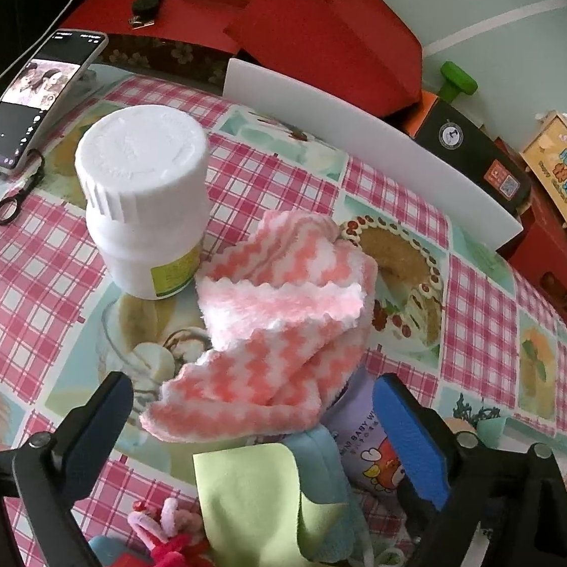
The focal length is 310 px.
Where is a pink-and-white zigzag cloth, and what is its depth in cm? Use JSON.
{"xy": [286, 301], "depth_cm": 13.9}
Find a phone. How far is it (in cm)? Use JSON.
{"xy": [18, 115], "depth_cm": 18.1}
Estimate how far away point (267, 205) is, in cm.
22.2
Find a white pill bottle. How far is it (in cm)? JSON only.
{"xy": [141, 161], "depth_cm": 9.4}
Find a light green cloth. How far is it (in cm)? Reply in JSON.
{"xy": [264, 531], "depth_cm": 10.4}
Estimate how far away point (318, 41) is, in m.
0.226
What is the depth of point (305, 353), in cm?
14.4
